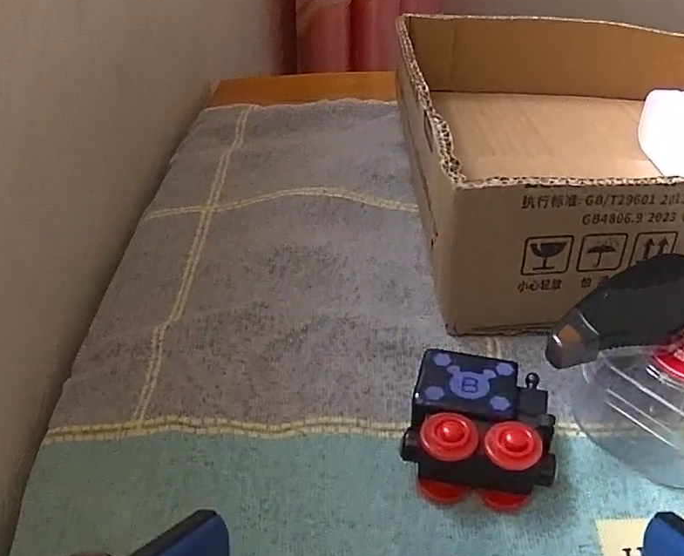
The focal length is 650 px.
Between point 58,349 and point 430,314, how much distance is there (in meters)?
0.175

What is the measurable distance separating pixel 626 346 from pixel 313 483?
123 mm

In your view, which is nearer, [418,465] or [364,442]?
[418,465]

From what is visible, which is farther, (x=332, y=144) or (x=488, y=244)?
(x=332, y=144)

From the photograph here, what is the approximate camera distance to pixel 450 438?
0.676 ft

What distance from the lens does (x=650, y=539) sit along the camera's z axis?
11.7 cm

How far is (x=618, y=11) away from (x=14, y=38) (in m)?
1.431

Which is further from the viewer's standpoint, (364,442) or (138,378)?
(138,378)

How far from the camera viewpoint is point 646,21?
4.380ft

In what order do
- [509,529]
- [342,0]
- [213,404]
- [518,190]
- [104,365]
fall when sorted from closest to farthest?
[509,529], [518,190], [213,404], [104,365], [342,0]

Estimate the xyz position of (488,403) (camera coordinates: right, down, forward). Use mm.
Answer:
(50, 43, 218)

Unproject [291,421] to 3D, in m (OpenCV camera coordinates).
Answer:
(-0.020, 0.056, 0.251)

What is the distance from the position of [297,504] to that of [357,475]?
25 mm

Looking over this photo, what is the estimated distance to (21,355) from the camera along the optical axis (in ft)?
0.834

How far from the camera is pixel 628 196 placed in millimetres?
234

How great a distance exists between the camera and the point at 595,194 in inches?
9.21

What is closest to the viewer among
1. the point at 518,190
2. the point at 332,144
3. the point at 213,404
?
the point at 518,190

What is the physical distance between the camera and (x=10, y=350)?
0.247 m

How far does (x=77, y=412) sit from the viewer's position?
26.5cm

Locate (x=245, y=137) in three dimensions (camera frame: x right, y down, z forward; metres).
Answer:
(-0.067, -0.097, 0.437)

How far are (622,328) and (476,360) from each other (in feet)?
0.183

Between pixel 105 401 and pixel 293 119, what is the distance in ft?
0.840

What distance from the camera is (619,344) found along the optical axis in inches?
8.24
